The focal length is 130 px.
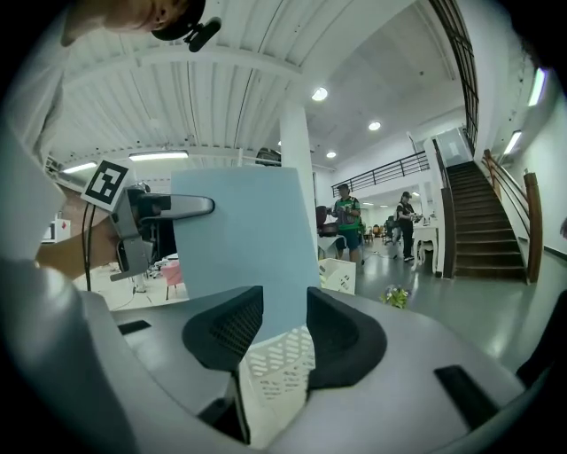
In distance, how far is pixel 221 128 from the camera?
1892 mm

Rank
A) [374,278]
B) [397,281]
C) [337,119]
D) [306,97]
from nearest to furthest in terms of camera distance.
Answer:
[306,97] < [397,281] < [374,278] < [337,119]

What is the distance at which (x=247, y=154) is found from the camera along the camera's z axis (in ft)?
8.734

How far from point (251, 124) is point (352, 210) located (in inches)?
88.13

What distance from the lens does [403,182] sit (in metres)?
4.493

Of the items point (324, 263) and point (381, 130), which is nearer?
point (324, 263)

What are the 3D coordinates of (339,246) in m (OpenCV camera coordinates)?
(0.911, 0.424, 2.127)

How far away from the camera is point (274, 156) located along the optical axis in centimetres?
143.5

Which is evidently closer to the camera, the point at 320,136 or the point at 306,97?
the point at 306,97

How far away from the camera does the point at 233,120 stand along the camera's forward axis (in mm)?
1761

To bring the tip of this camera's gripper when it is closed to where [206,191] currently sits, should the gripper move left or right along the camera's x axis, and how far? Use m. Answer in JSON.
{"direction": "left", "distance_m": 0.114}

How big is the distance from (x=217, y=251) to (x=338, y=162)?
29.506ft

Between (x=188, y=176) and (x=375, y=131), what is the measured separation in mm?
7736

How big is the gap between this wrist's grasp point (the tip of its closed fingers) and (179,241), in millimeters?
163

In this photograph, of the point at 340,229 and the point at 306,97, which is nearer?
the point at 306,97

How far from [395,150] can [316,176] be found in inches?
170.98

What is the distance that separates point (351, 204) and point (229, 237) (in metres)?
2.386

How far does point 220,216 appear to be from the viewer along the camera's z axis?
19.5 centimetres

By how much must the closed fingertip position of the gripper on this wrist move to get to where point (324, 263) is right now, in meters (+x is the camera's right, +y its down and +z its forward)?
(0.111, 0.058, 0.231)

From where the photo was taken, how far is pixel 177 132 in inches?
67.80

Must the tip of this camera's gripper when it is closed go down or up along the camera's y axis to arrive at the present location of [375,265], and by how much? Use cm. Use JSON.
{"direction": "down", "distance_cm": 89.8}

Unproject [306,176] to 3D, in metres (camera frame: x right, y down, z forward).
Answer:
(0.217, -0.444, 1.288)

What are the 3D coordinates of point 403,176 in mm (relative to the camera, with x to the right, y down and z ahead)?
(5036, -1898, 4462)

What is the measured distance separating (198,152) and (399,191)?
7.274m

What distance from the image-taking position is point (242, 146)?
2527mm

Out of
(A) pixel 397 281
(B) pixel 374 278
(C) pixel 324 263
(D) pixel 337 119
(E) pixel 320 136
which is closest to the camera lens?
(C) pixel 324 263

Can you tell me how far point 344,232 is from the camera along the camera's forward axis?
2242 millimetres
